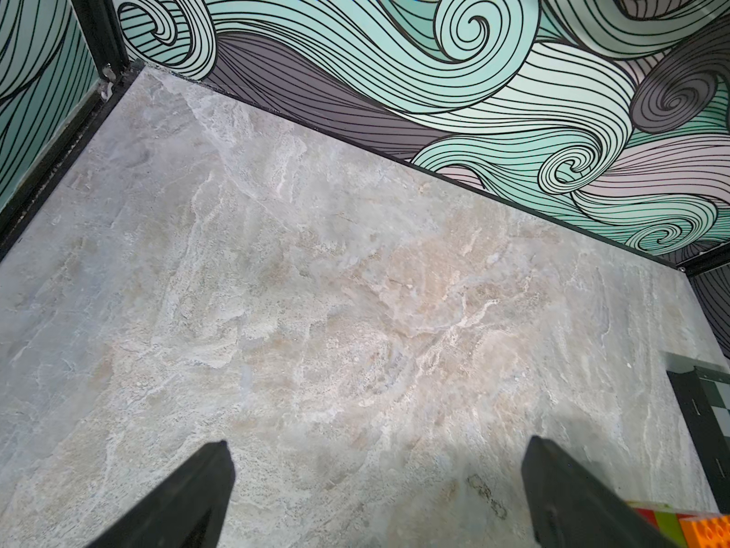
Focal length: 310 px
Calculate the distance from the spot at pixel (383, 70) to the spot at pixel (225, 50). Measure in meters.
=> 0.220 m.
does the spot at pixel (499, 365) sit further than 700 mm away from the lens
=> No.
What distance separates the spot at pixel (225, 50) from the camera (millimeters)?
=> 436 mm.
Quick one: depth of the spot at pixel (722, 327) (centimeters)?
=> 65.5 cm.
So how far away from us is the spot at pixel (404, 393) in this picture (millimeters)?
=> 344 mm.
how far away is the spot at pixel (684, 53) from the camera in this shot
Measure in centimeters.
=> 39.8 cm.
